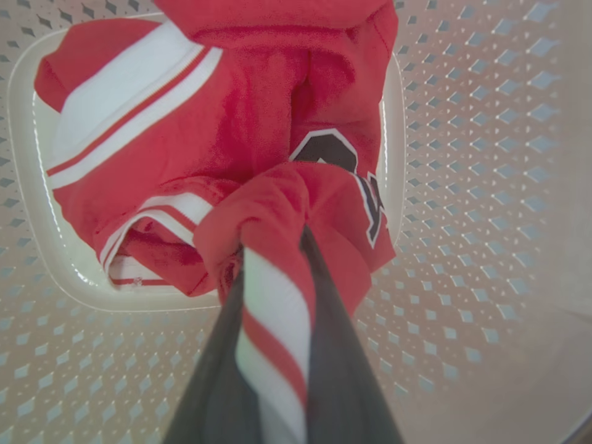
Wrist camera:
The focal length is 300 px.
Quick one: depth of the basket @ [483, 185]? ~17.1 centimetres.
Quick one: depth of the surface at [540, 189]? ~14.2 centimetres.
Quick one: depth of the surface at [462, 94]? ~17.1 centimetres.
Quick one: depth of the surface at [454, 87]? ~17.5 centimetres.
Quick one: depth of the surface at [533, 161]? ~14.3 centimetres.
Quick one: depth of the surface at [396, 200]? ~23.1 centimetres.
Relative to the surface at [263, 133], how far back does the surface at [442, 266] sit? ~4.8 centimetres.
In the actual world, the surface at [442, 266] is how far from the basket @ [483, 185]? ~5.7 centimetres.
